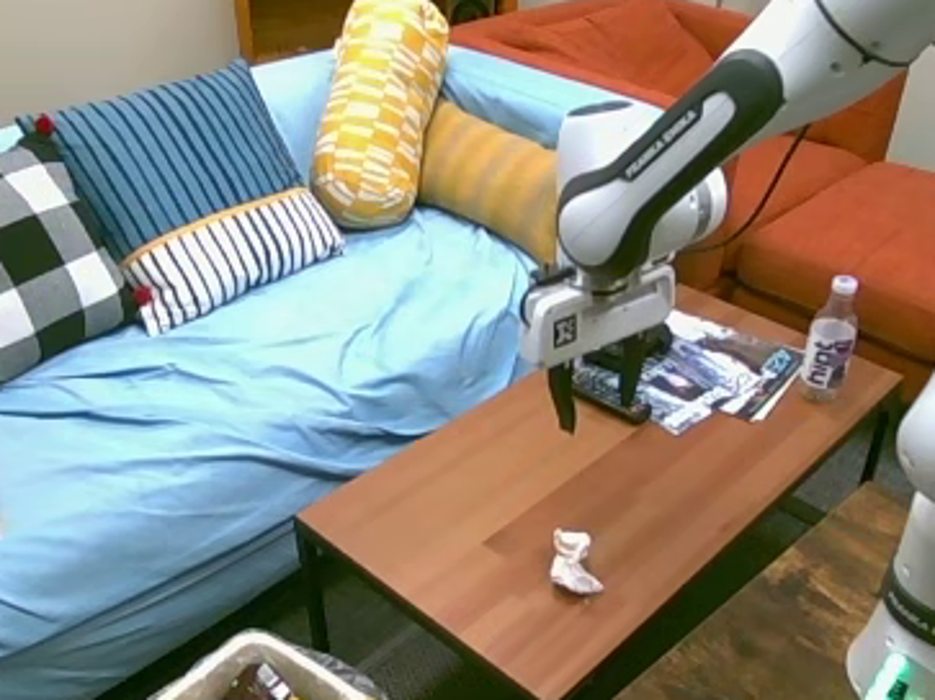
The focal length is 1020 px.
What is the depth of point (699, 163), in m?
0.815
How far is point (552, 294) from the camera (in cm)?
103.7
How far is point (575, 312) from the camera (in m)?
1.062
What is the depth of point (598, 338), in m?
1.093
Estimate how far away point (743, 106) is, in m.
0.777
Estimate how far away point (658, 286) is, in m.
1.122
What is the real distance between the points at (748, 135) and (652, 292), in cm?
33.9
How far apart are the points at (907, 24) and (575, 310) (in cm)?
43.5
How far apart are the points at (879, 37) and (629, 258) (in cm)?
26.5
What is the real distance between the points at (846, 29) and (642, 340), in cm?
46.2
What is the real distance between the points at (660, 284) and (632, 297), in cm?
4.0
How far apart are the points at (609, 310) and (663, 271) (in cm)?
7.8
